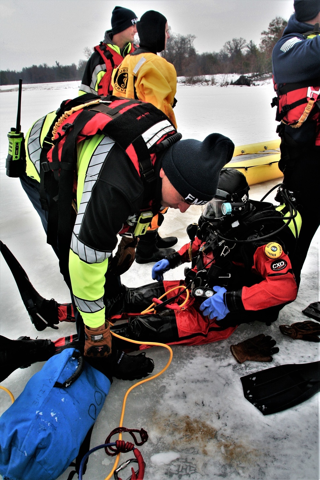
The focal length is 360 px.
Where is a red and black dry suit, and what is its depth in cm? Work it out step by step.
Pixel: (226, 271)
Opposite edges: (121, 334), (294, 242)
Apparent span = √((294 − 121)² + (334 − 242)²) = 196 px
Real span ≈ 80.8 cm
Depth = focal length × real span ÷ apparent span = 360 × 80.8 ÷ 196 = 148.4 cm
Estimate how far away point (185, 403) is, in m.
1.26
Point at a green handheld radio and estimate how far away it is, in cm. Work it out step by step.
Pixel: (16, 146)
Opposite edges: (14, 176), (20, 78)
Apparent span = √((20 − 14)² + (176 − 78)²) = 98 px
Real span ≈ 37.7 cm
Depth = focal length × real span ÷ apparent span = 360 × 37.7 ÷ 98 = 138.5 cm
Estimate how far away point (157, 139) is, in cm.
107.1
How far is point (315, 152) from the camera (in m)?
1.55
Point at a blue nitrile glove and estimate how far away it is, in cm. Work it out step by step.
Pixel: (215, 305)
Opposite edges: (210, 319), (222, 286)
Apparent span = √((222 − 210)² + (319 − 286)²) = 35 px
Real span ≈ 13.7 cm
Depth = focal length × real span ÷ apparent span = 360 × 13.7 ÷ 35 = 140.9 cm
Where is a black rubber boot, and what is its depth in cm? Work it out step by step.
Pixel: (150, 249)
Opposite edges: (136, 247), (174, 250)
Apparent span = √((174 − 136)² + (250 − 247)²) = 38 px
Real span ≈ 22.6 cm
Depth = focal length × real span ÷ apparent span = 360 × 22.6 ÷ 38 = 214.1 cm
